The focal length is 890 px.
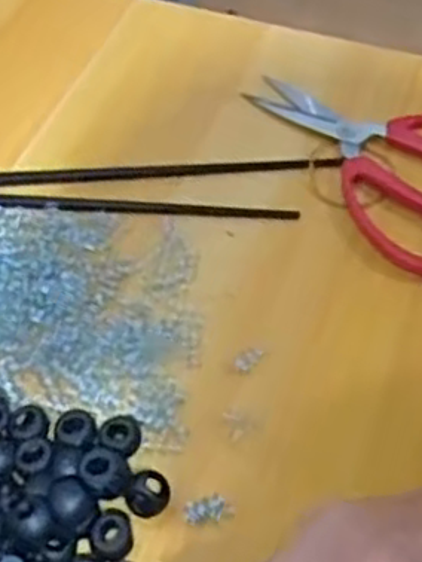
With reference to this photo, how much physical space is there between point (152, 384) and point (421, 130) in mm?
199

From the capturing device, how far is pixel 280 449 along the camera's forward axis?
388 millimetres

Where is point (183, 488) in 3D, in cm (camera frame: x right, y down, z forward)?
(-1.1, 8.3, 38.0)

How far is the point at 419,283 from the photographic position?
0.423 metres

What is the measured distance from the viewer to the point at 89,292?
430mm

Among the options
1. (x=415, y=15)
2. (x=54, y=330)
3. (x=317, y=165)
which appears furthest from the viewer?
(x=415, y=15)

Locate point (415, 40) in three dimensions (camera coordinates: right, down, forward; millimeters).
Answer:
(324, -380, 1354)

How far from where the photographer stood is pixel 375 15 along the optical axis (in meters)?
1.358

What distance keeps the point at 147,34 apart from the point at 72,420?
0.246 meters

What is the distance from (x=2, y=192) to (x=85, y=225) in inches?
2.03

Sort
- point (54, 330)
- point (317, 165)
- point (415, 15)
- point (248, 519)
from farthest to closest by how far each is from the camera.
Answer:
point (415, 15) > point (317, 165) > point (54, 330) > point (248, 519)

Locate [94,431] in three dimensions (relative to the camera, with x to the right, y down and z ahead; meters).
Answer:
(-0.048, 0.062, 0.388)

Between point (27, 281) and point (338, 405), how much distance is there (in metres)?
0.158

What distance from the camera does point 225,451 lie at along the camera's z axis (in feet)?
1.271

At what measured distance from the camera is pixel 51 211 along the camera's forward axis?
460 millimetres

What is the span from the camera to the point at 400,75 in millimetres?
509

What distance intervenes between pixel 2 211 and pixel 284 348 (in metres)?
0.164

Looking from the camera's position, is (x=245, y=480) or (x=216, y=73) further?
(x=216, y=73)

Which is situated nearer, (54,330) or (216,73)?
(54,330)

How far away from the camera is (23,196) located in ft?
1.530

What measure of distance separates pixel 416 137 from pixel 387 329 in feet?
0.384

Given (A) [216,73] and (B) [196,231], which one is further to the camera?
(A) [216,73]

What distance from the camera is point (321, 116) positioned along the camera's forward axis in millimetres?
483
